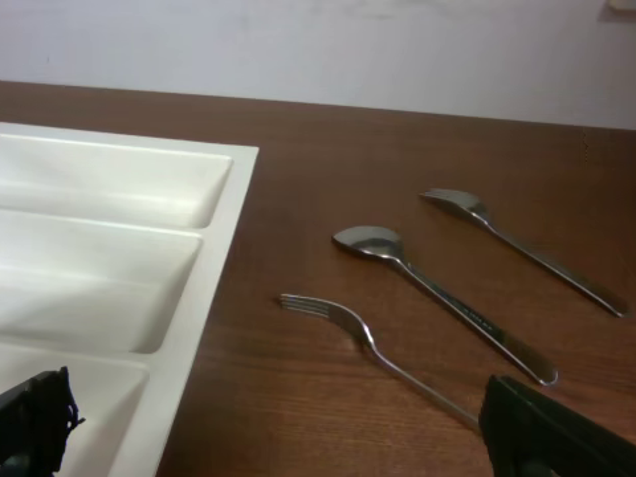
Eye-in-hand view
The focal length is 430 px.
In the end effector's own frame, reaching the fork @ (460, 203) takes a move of 172 mm right, 66 mm down and 306 mm forward.
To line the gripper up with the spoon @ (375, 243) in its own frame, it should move 82 mm right and 79 mm down.
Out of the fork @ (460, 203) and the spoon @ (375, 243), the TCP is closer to the spoon.
